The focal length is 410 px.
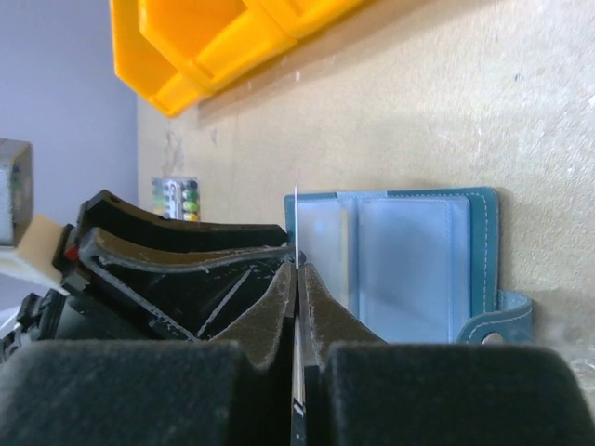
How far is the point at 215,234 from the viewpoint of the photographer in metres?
0.254

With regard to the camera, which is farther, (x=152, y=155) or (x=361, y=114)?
(x=152, y=155)

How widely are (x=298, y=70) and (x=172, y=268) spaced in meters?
0.155

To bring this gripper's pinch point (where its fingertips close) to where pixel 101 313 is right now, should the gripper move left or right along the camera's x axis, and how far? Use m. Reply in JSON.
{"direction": "left", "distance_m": 0.095}

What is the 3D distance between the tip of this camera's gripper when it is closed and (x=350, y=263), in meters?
0.080

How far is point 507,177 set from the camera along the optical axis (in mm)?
155

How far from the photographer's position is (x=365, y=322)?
0.214 metres

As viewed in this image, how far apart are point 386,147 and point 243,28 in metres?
0.113

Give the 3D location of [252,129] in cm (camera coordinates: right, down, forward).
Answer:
(-3.6, -7.6, 32.9)

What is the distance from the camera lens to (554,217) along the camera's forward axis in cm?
14.1

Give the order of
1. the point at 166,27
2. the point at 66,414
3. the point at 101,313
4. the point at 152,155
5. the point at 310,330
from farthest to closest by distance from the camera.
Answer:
the point at 152,155, the point at 166,27, the point at 101,313, the point at 310,330, the point at 66,414

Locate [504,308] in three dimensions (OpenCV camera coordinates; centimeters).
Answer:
(8.0, 3.3, 15.4)

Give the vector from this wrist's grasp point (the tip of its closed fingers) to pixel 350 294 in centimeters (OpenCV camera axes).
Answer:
(2.9, 2.1, 7.3)

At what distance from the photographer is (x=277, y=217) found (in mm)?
304

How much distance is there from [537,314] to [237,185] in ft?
0.863

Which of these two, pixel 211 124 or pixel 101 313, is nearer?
pixel 101 313

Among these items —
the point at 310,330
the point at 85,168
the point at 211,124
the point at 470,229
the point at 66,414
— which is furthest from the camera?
the point at 85,168

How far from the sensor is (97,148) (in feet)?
2.250

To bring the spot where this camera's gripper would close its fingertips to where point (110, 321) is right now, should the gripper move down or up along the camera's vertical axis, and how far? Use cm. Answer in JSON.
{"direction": "down", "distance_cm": 3.1}

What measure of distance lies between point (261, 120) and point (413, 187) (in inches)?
6.32

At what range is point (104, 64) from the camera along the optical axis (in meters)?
0.660

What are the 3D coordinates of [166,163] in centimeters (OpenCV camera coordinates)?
(-17.3, -7.9, 53.7)

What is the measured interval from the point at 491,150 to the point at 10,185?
0.655 ft

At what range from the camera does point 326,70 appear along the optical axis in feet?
0.802

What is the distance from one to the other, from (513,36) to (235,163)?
0.249 m

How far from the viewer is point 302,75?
265mm

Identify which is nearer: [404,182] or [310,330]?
[310,330]
